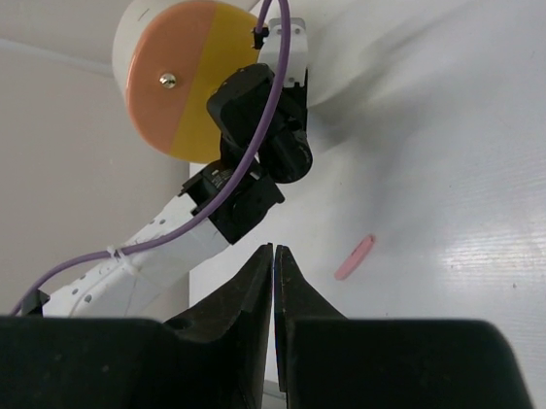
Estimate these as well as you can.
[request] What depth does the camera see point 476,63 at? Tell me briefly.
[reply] Along the camera's viewing axis, point 476,63 is 37.5 cm out.
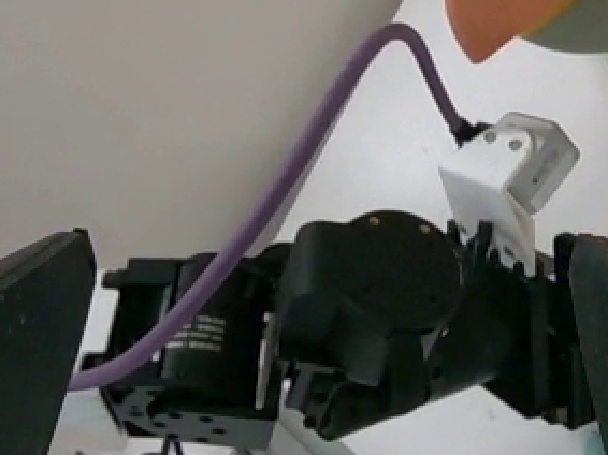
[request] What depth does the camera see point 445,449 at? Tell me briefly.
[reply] Along the camera's viewing axis, point 445,449 is 58.7 cm out.
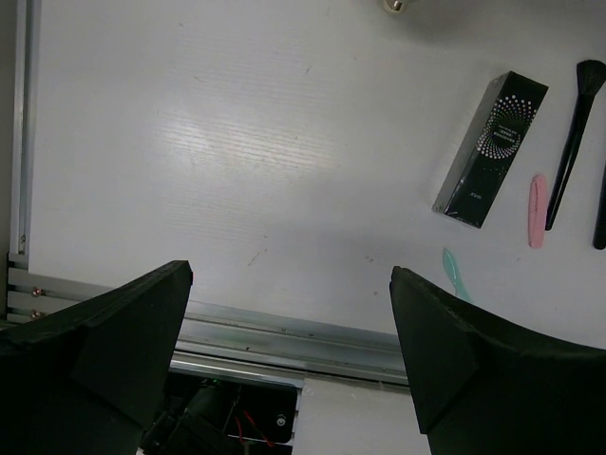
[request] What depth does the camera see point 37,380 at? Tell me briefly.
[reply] Along the camera's viewing axis, point 37,380 is 6.6 cm out.
